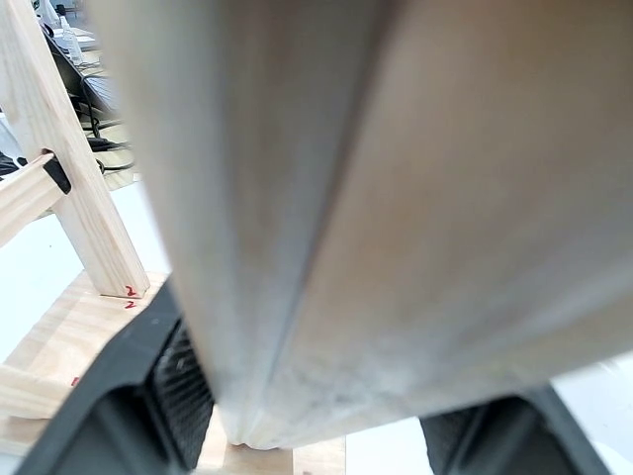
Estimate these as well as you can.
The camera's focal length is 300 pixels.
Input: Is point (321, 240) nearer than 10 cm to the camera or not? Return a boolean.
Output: True
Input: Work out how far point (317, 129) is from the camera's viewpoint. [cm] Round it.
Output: About 4 cm
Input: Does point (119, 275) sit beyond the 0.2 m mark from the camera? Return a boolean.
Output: True
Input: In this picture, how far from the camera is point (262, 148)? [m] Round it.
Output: About 0.04 m
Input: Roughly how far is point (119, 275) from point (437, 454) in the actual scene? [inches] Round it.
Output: About 10 in
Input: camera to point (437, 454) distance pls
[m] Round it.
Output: About 0.07 m
